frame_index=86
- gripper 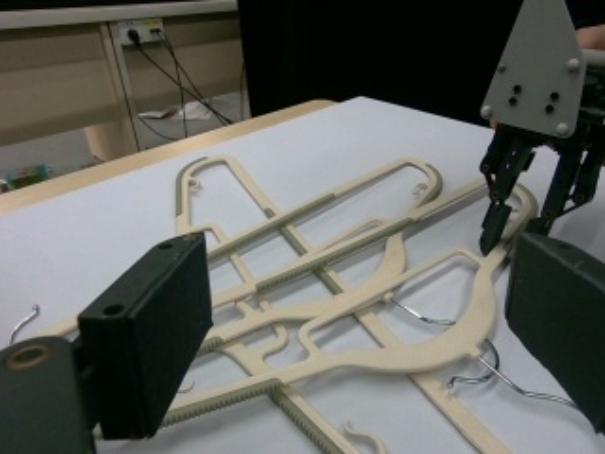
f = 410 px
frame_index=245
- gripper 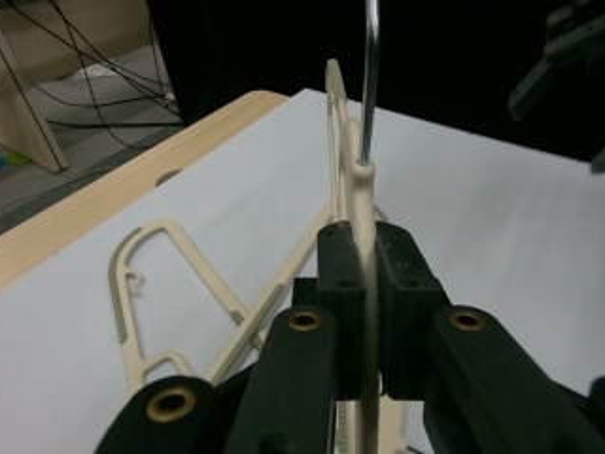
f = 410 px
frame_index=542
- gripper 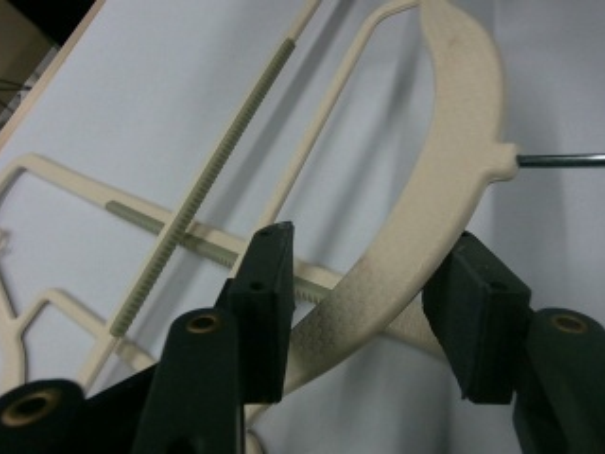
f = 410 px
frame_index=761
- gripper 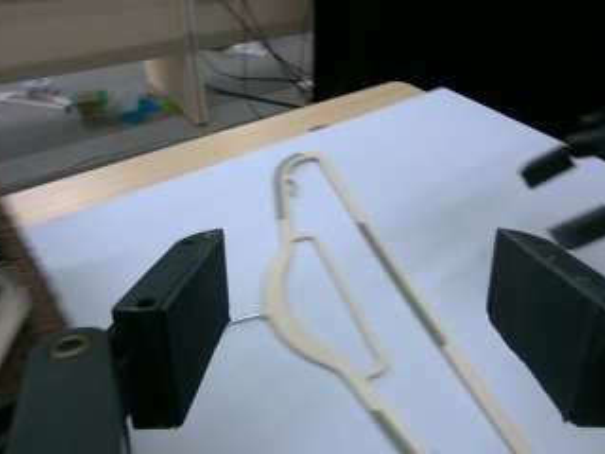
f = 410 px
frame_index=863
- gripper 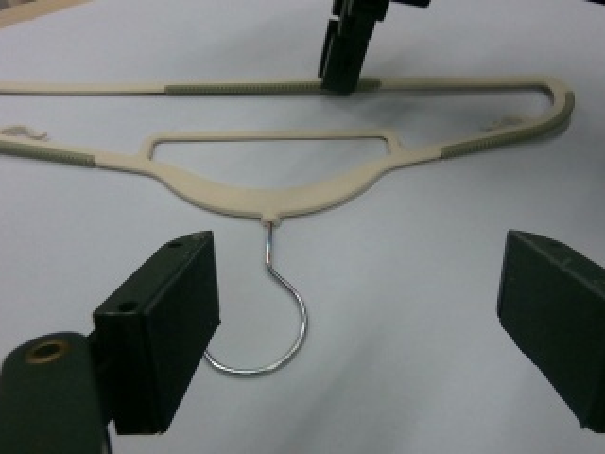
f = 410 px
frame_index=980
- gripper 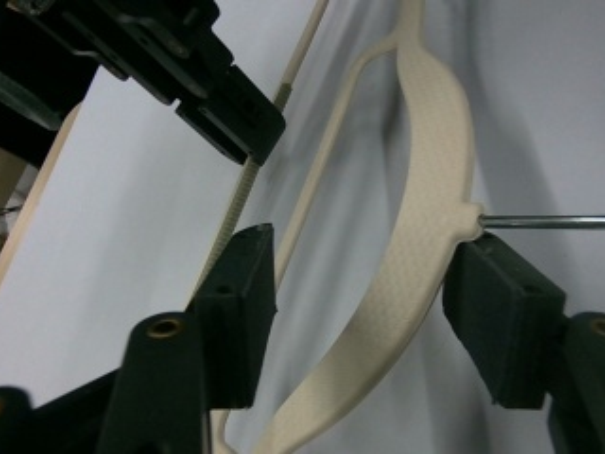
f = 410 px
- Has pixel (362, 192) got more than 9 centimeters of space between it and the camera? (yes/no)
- yes
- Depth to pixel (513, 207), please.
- about 13.7 centimeters
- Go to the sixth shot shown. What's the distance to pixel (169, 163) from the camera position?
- about 28.7 centimeters
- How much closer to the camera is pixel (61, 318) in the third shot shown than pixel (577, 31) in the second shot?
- 6.3 centimeters
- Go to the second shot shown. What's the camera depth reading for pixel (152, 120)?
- about 193.3 centimeters
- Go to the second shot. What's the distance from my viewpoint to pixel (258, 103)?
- about 62.4 centimeters
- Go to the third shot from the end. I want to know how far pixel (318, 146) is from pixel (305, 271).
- about 21.3 centimeters
